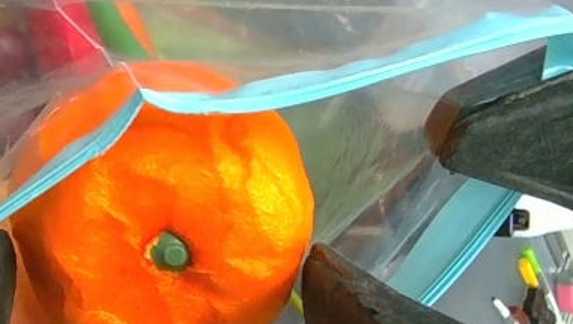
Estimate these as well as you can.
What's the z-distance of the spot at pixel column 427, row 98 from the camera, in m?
0.156 m
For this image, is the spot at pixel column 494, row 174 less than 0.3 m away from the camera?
yes
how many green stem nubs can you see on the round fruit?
just one
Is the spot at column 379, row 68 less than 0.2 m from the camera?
yes
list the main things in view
orange citrus fruit, clear bag with blue seal, dark gripper fingers, some blurry colorful items in the background
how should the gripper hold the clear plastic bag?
pinch the rim gently, don't tear it
